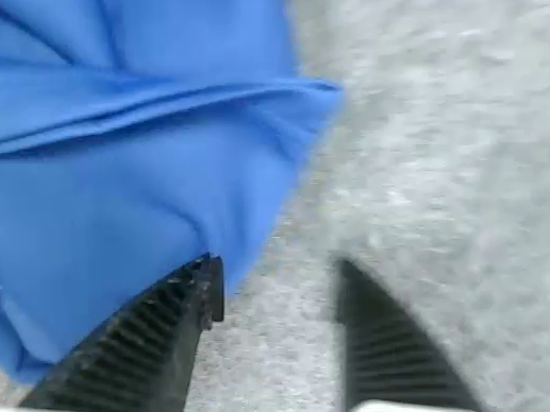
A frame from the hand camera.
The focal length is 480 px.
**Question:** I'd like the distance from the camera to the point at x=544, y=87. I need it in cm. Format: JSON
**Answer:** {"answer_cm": 17.0}

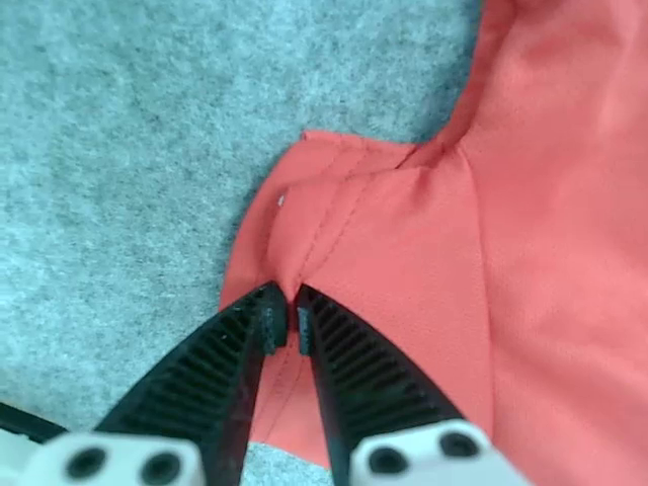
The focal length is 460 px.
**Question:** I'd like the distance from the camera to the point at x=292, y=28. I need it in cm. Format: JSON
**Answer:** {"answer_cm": 11.1}

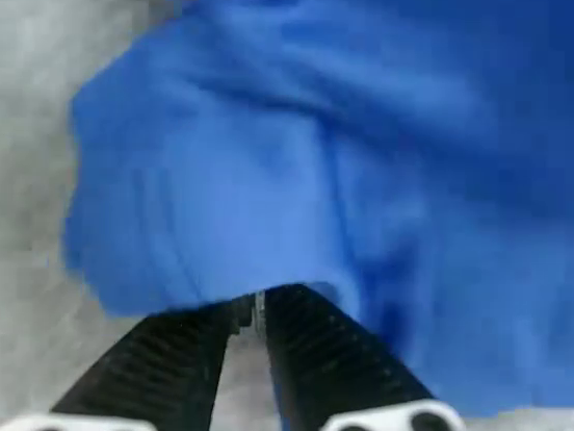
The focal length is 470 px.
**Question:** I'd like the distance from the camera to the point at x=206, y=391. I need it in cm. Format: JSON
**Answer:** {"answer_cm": 10.2}

